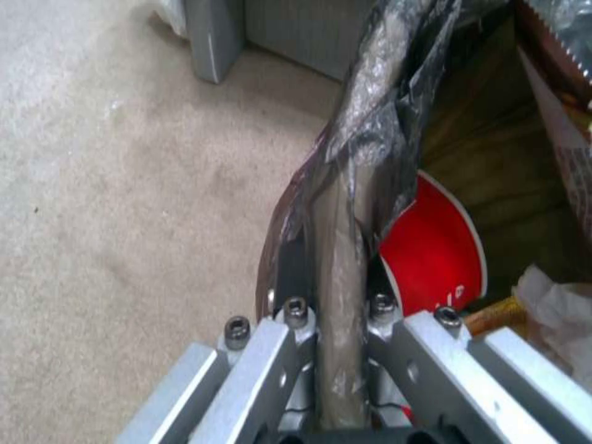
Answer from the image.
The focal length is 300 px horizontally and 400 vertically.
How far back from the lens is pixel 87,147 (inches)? 20.9 inches.
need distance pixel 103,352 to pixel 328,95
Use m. 0.547 meters.
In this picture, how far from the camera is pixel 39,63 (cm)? 61.9 centimeters.
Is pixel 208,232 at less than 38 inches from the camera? Yes.
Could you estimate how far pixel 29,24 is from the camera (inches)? 26.5 inches.
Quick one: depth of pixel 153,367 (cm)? 37.6 centimeters.
